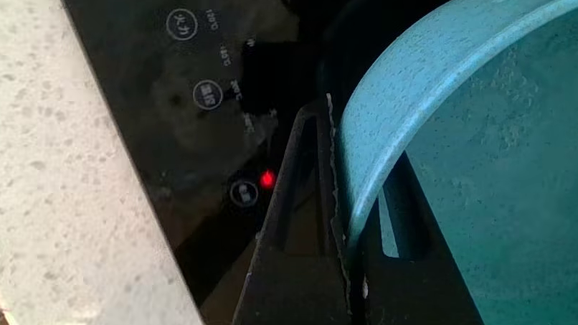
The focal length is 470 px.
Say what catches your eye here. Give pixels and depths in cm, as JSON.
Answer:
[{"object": "teal bowl", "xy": [547, 158], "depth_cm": 16.9}, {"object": "black cooktop", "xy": [175, 52], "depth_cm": 21.9}]

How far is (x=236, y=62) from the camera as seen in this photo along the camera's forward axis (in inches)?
8.76

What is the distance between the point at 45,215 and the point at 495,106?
0.225 metres

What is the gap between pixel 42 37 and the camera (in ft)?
0.727

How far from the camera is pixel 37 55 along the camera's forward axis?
0.224 metres

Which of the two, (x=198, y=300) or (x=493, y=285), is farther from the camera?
(x=198, y=300)

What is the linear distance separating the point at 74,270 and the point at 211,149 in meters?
0.106

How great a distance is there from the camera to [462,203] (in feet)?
0.569

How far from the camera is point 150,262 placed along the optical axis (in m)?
0.263

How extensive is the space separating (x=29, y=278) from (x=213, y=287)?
0.099 metres

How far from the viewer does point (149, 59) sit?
22.1cm

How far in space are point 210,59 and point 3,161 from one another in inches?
4.71

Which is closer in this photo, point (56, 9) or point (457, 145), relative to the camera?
point (457, 145)

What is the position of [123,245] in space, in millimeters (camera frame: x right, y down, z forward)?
(-91, 45, 259)

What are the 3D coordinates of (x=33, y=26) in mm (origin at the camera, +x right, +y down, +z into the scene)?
(-123, -65, 220)

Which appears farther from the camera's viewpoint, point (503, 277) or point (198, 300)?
point (198, 300)

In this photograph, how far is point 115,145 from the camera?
0.241 m

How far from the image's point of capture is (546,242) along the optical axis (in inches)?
7.01
